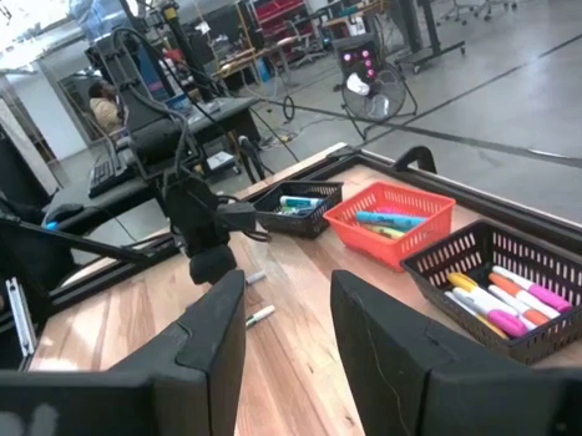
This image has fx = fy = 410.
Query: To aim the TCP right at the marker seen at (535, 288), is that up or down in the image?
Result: In the camera picture, the vertical way to aim at the marker seen at (535, 288) is down.
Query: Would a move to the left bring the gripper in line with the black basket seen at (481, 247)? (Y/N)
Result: N
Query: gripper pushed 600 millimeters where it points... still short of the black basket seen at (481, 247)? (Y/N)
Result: N
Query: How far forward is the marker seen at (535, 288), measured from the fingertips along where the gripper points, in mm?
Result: The marker seen at (535, 288) lies ahead of the gripper tips, along the gripper axis, by 246 millimeters.
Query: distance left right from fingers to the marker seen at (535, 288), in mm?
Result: The arm's lateral step to align the jaws with the marker seen at (535, 288) is 269 millimeters to the right.
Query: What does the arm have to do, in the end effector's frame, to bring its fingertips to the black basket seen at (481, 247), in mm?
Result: Using the gripper's own axes, the move from the fingertips to the black basket seen at (481, 247) is 252 millimeters to the right, 139 millimeters down and 317 millimeters forward.
